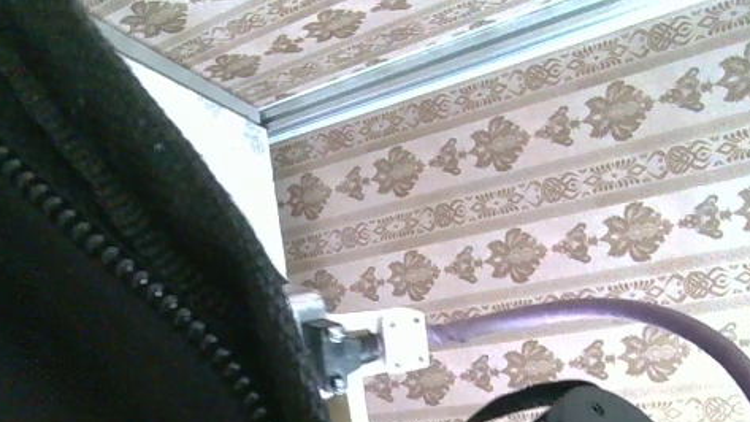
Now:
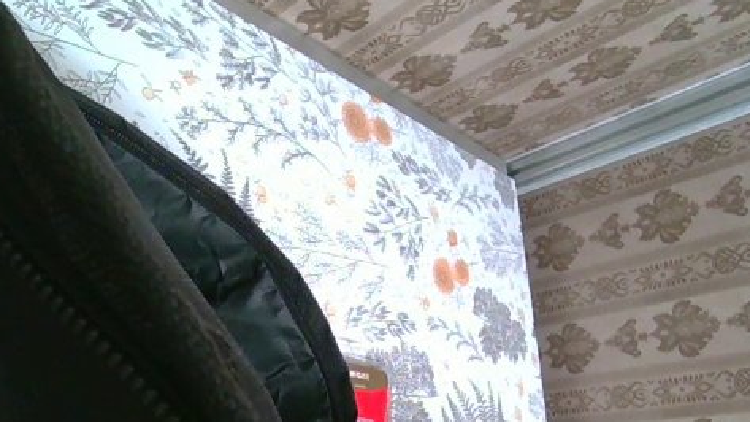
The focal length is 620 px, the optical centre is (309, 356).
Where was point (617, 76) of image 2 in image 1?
[349, 37]
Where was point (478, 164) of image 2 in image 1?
[223, 114]
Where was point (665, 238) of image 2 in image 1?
[397, 192]
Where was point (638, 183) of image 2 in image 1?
[375, 138]
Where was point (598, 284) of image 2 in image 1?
[344, 233]
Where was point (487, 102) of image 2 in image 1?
[229, 51]
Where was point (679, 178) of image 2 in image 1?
[408, 136]
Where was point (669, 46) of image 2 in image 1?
[390, 14]
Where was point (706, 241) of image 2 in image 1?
[429, 197]
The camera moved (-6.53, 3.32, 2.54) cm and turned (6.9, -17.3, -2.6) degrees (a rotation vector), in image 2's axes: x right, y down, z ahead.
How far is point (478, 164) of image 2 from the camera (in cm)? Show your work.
Same point in image 1: (223, 114)
Lens distortion: small
Without the rotation = (223, 114) rotated by (-6.9, 17.3, 2.6) degrees = (421, 196)
Shift in x = 421 - 478 = -57 px
Pixels from centre = 421 - 309 = 112 px
Depth = (focal length × move right - pixels from centre × move ahead) / shift = (620 × (-6.53) - 112 × 2.54) / (-57) = (-4048.6 - 284.48) / (-57) = -4333.08 / (-57) = 76.0 cm
